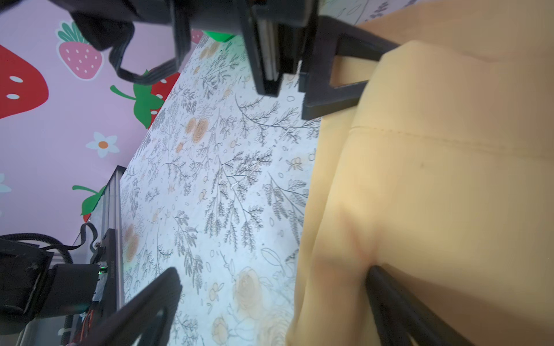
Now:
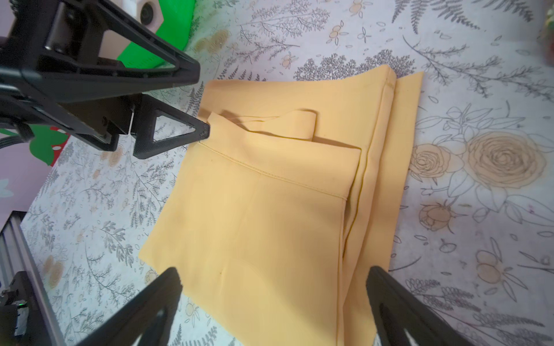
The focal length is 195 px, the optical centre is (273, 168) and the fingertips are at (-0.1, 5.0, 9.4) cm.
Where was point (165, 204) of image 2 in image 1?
[254, 220]
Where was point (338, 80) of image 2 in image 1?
out of view
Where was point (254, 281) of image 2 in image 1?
out of view
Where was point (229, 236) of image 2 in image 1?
out of view
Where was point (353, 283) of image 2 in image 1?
out of view
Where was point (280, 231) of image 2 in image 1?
out of view
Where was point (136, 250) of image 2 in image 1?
[206, 272]
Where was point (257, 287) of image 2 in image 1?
out of view
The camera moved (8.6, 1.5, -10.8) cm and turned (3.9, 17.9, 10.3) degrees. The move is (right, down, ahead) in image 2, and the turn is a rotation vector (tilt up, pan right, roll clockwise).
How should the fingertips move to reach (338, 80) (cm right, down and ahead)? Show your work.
In image 1: out of view, so can't triangulate
Depth ≈ 19.3 cm
Right of the camera ≈ 6.5 cm
Down from the camera ≈ -8.1 cm
From the fingertips = (right, down, depth) - fingertips = (6.5, -8.1, 19.3) - (-0.1, 5.0, 9.4) = (6.6, -13.1, 9.9) cm
Between the fingers? no
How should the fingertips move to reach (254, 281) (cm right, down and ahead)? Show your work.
In image 1: out of view, so can't triangulate
Depth ≈ 15.8 cm
Right of the camera ≈ -1.5 cm
Down from the camera ≈ 8.6 cm
From the fingertips = (right, down, depth) - fingertips = (-1.5, 8.6, 15.8) - (-0.1, 5.0, 9.4) = (-1.4, 3.6, 6.4) cm
Between the fingers? no
